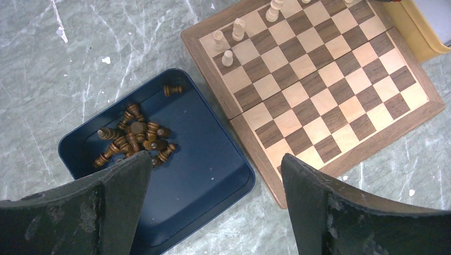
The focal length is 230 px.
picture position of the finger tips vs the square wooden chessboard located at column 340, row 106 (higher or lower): lower
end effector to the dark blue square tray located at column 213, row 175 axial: 7.7 cm
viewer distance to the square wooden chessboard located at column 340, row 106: 32.7 cm
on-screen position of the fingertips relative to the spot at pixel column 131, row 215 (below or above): above
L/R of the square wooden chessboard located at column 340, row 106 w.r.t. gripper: right
